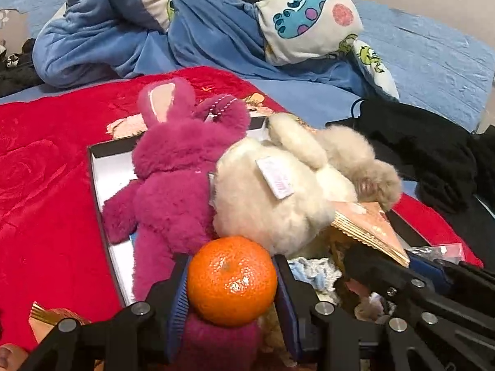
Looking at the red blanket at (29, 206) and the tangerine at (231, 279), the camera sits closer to the tangerine.
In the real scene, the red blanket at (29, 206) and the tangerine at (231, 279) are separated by 22.5cm, point to point.
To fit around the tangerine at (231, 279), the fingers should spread 3.6cm.
